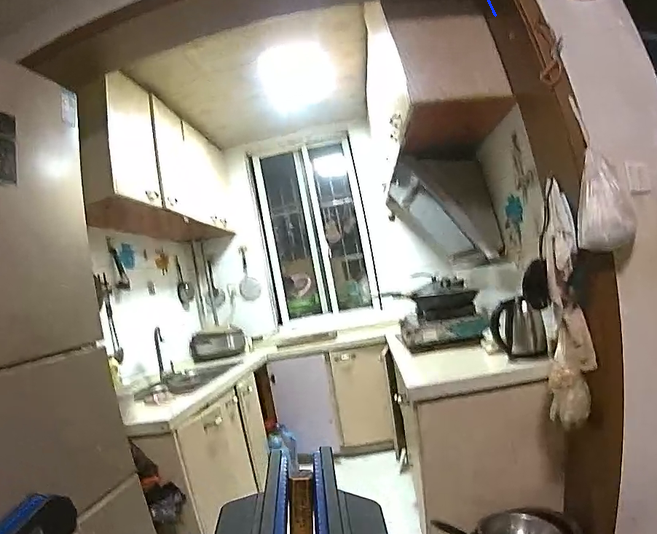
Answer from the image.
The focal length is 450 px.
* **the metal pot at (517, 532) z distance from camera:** 3.8 feet
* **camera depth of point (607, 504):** 3.3 feet
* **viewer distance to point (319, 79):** 8.2 feet
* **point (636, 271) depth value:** 3.3 feet
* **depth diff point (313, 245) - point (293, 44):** 4.5 feet
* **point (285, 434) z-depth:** 8.6 feet
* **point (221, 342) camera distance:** 9.5 feet
